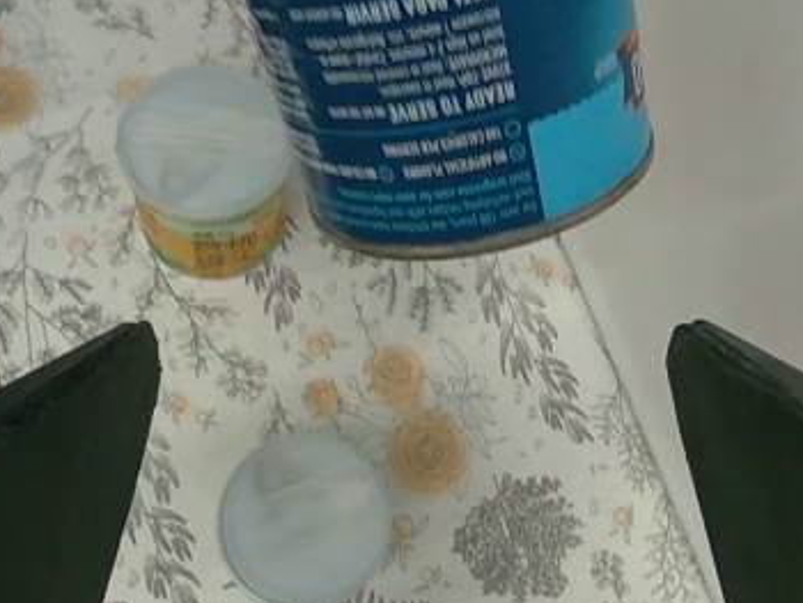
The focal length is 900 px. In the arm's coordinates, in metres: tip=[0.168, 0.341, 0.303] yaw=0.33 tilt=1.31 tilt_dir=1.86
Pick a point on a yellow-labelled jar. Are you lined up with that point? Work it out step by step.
Yellow-labelled jar: at (205, 154)
Going straight down, the gripper lands at: (332, 510)
Error right in the picture ≈ -0.061 m
Error up in the picture ≈ 0.145 m
Picture right, in the arm's axes = (cos(yaw), sin(yaw)) = (cos(0.33), sin(0.33)) = (0.946, 0.324)
Picture up, in the arm's axes = (-sin(yaw), cos(yaw)) = (-0.324, 0.946)
Move = error right × picture right + error up × picture up = -0.061 × (0.946, 0.324) + 0.145 × (-0.324, 0.946) = (-0.105, 0.117) m
Target = tip + move = (0.168, 0.341) + (-0.105, 0.117) = (0.063, 0.458) m
Length of the move = √((-0.105)² + 0.117²) = 0.157 m
Lined up (within 0.02 m)? 0.157 ≥ 0.02, so no
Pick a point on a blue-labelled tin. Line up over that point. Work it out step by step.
Blue-labelled tin: at (453, 53)
Going straight down, the gripper lands at: (332, 510)
Error right in the picture ≈ 0.006 m
Error up in the picture ≈ 0.053 m
Picture right, in the arm's axes = (cos(yaw), sin(yaw)) = (cos(0.33), sin(0.33)) = (0.946, 0.324)
Picture up, in the arm's axes = (-sin(yaw), cos(yaw)) = (-0.324, 0.946)
Move = error right × picture right + error up × picture up = 0.006 × (0.946, 0.324) + 0.053 × (-0.324, 0.946) = (-0.011, 0.052) m
Target = tip + move = (0.168, 0.341) + (-0.011, 0.052) = (0.157, 0.393) m
Length of the move = √((-0.011)² + 0.052²) = 0.053 m
Already lined up (within 0.02 m)? 0.053 ≥ 0.02, so no
